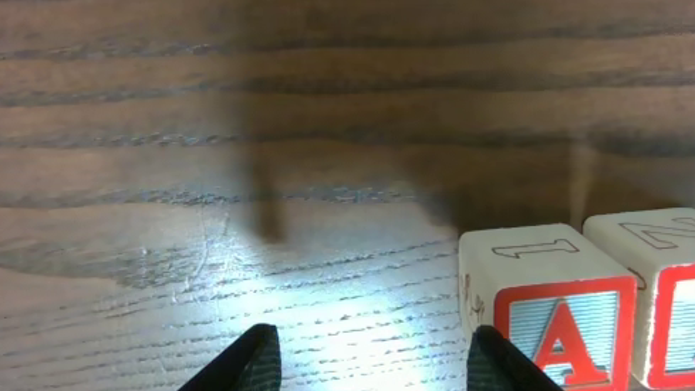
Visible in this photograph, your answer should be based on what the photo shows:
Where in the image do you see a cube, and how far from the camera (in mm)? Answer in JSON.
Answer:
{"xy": [546, 316], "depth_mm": 91}

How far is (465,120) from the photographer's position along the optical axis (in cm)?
10.9

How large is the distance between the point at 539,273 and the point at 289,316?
65 millimetres

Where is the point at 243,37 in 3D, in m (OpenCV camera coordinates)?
(-0.023, -0.035, 0.104)

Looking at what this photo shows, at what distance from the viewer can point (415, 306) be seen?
0.123 metres

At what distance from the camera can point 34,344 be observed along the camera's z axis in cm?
12.5

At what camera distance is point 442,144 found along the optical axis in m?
0.111

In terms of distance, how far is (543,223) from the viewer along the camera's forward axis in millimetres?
117

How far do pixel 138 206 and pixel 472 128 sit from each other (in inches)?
3.28

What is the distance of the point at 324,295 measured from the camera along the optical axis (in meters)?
0.122

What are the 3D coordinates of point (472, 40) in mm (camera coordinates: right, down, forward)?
(29, -36, 104)

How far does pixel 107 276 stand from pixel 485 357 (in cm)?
9.4

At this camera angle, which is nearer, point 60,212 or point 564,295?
point 564,295

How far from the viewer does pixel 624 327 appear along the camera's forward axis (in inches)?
3.61

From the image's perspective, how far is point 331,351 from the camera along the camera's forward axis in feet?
0.417

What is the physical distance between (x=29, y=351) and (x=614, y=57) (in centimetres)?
16.6

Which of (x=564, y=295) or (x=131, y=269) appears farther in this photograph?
(x=131, y=269)
